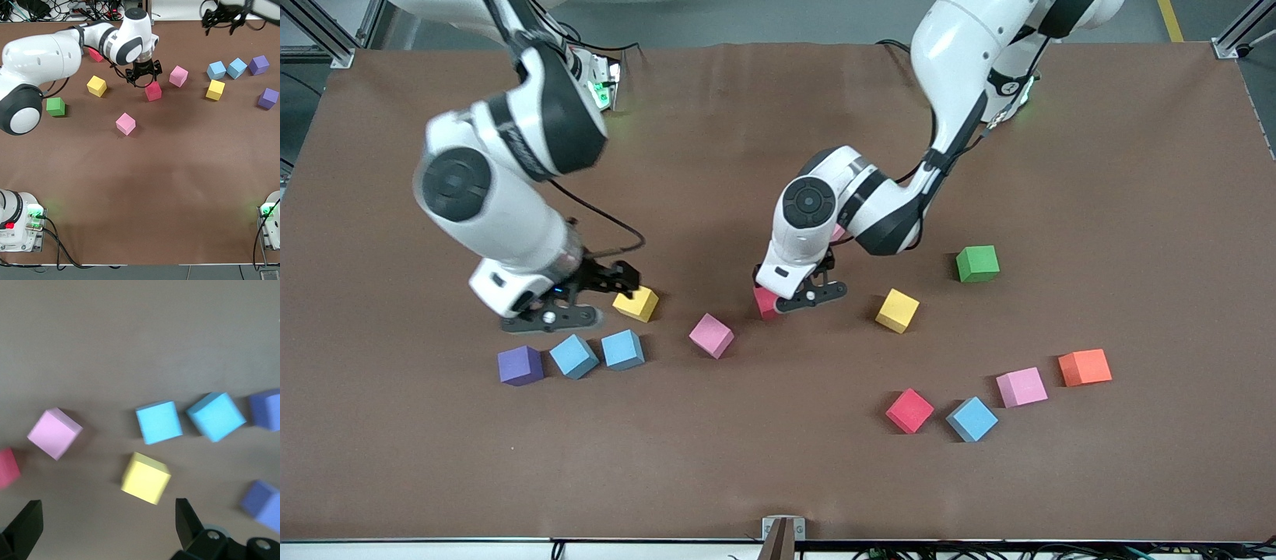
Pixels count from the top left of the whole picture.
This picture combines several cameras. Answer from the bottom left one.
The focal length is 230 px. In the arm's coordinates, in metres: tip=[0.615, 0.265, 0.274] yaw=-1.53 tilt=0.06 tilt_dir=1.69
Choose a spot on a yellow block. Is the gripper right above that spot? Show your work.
Yellow block: at (145, 479)
Where the gripper would land: (125, 434)
Offset right in the image ≈ 0.037 m
Offset up in the image ≈ -0.070 m
Image right, in the arm's axes = (cos(yaw), sin(yaw)) = (cos(-1.53), sin(-1.53)) = (0.041, -0.999)
Image up, in the arm's axes = (-sin(yaw), cos(yaw)) = (0.999, 0.041)
Move = offset right × image right + offset up × image up = 0.037 × (0.041, -0.999) + (-0.070) × (0.999, 0.041) = (-0.068, -0.040) m
Goal = tip + move = (0.615, 0.265) + (-0.068, -0.040) = (0.547, 0.225) m
Length of the move = √((-0.068)² + (-0.040)²) = 0.079 m
Lined up (within 0.02 m)? 0.079 ≥ 0.02, so no
